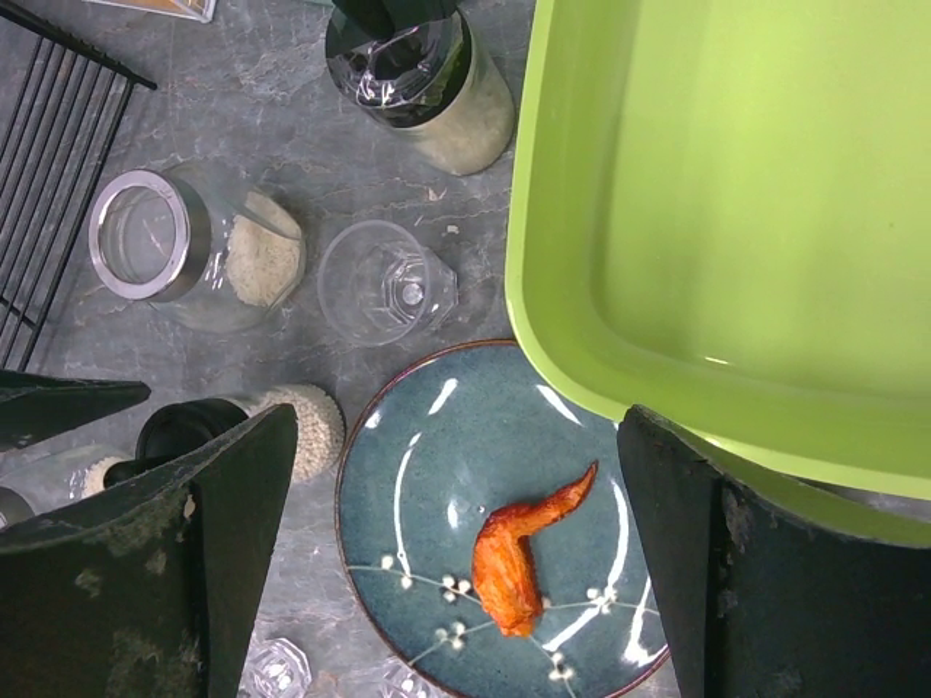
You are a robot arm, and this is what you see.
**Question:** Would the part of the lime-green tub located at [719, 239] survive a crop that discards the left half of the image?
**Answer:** yes

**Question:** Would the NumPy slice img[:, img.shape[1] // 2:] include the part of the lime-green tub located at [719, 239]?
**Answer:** yes

